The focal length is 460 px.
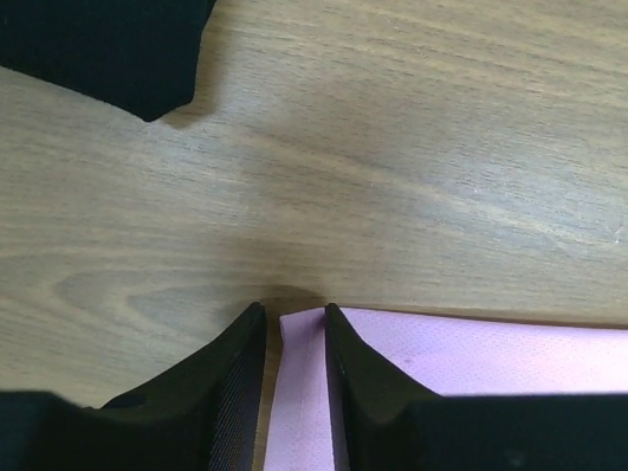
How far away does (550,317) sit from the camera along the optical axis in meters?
0.157

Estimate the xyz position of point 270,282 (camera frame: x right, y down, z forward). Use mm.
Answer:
(-14, 15, 151)

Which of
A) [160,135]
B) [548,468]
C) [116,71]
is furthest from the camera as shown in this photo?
[160,135]

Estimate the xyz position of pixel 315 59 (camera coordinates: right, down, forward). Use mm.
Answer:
(0, -53, 141)

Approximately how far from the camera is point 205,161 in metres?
0.144

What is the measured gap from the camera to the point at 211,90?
0.463 feet

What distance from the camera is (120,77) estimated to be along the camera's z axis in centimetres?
11.8

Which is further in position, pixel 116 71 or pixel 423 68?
pixel 423 68

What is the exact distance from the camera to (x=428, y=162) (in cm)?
14.7

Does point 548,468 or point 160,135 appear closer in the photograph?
point 548,468

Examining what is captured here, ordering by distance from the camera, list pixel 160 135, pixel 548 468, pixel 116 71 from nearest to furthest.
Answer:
1. pixel 548 468
2. pixel 116 71
3. pixel 160 135

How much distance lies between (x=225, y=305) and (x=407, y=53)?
97mm

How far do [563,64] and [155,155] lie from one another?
0.424 feet

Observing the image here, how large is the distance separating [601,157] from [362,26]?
0.087 m

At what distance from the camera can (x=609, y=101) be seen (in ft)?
0.483

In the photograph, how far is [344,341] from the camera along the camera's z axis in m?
0.108

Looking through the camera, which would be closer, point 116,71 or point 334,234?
point 116,71

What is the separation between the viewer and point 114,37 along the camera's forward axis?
0.378ft

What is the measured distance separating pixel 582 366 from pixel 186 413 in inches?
5.88

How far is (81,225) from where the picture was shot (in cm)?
14.5

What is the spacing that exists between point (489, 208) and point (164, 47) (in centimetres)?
10.7

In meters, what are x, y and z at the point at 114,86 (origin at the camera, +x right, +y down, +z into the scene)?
(-0.051, -0.038, 0.119)

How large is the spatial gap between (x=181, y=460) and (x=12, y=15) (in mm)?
113
